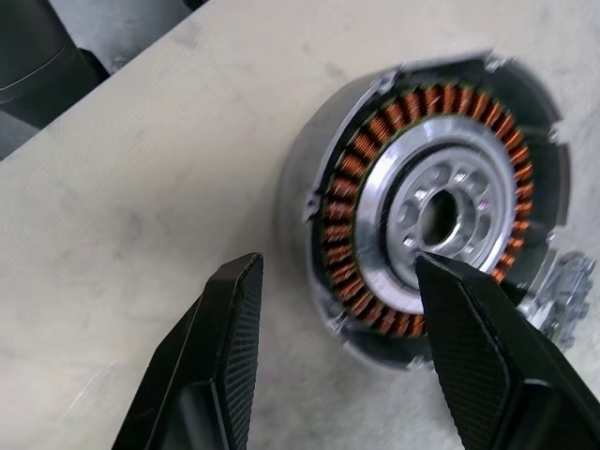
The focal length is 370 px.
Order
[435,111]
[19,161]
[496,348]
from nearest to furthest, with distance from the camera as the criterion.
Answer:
1. [496,348]
2. [19,161]
3. [435,111]

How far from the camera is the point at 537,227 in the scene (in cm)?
13.5

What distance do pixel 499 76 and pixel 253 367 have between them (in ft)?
0.37

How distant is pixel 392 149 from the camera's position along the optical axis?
0.336 feet

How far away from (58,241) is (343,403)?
0.10 metres

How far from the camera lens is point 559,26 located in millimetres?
142

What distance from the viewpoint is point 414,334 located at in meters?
0.12

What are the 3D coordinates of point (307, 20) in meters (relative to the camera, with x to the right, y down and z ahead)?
(0.004, -0.059, 0.105)

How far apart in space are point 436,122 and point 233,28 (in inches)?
2.43

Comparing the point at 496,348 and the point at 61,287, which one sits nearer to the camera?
the point at 496,348

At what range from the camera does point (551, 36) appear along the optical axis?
0.14m

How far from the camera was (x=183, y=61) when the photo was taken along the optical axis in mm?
94

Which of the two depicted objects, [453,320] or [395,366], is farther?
[395,366]

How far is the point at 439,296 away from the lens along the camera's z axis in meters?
0.09

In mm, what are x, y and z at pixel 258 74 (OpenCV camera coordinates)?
(-10, -42, 102)

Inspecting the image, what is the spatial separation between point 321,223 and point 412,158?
0.107 ft

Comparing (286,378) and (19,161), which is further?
(286,378)

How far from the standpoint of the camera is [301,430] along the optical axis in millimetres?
124

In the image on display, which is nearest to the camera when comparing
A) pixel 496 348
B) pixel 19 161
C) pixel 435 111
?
pixel 496 348

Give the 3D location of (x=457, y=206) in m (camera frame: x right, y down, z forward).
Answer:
(0.051, -0.006, 0.115)

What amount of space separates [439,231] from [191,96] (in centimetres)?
8.3

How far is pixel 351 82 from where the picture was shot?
0.11 m
